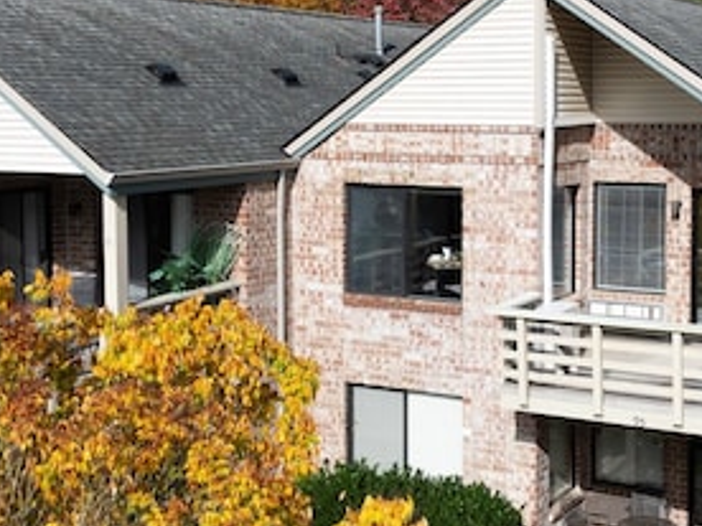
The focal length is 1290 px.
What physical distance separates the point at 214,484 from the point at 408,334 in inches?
444

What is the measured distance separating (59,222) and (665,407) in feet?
36.8

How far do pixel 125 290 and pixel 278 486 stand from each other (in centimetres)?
930

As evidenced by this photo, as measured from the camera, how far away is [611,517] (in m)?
22.7

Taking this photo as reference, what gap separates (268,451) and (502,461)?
10.2 metres

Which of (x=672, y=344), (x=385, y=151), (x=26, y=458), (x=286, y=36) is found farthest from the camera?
(x=286, y=36)

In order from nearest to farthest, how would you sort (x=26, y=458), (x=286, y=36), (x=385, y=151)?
(x=26, y=458) < (x=385, y=151) < (x=286, y=36)

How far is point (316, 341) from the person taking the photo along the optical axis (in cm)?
2265

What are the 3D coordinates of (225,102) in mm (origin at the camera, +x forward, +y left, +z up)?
(23412, 2219, 2839)

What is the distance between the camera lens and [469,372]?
21160 millimetres

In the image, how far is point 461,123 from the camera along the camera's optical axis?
2082cm

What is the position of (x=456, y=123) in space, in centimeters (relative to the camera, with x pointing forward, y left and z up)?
(2087, -171, 225)

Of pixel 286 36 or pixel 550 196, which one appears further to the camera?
pixel 286 36

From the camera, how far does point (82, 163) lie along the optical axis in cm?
1925

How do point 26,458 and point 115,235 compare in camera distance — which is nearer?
point 26,458

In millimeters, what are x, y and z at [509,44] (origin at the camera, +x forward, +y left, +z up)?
(20269, -2490, 3410)

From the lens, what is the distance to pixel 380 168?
21688 millimetres

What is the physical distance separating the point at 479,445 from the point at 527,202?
409 cm

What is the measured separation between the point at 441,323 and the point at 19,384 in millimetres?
10319

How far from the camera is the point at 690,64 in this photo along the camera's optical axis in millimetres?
18933

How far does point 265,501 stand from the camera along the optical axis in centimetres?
1059

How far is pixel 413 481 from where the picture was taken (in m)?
19.0

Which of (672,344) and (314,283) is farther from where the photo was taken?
(314,283)
